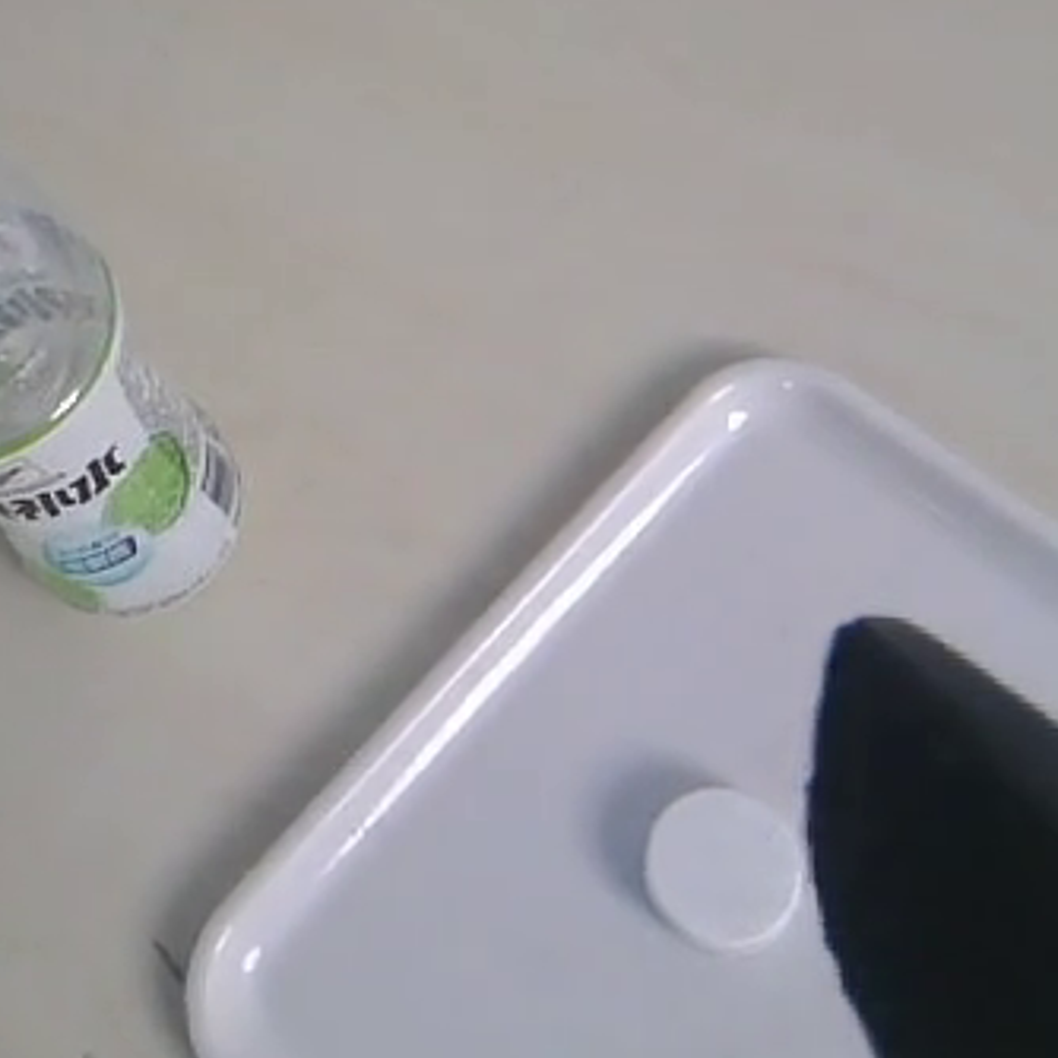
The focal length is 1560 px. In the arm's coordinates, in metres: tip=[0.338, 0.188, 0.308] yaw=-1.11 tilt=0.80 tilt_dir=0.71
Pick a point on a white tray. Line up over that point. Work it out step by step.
White tray: pixel (445, 951)
Going straight down, the gripper lands at: (616, 918)
Error right in the picture ≈ -0.047 m
Error up in the picture ≈ -0.009 m
Picture right, in the arm's axes = (cos(yaw), sin(yaw)) = (cos(-1.11), sin(-1.11)) = (0.445, -0.896)
Picture up, in the arm's axes = (-sin(yaw), cos(yaw)) = (0.896, 0.445)
Move = error right × picture right + error up × picture up = -0.047 × (0.445, -0.896) + (-0.009) × (0.896, 0.445) = (-0.029, 0.038) m
Goal = tip + move = (0.338, 0.188) + (-0.029, 0.038) = (0.309, 0.226) m
Length of the move = √((-0.029)² + 0.038²) = 0.048 m
Lined up to begin with (within 0.02 m)? 0.048 ≥ 0.02, so no
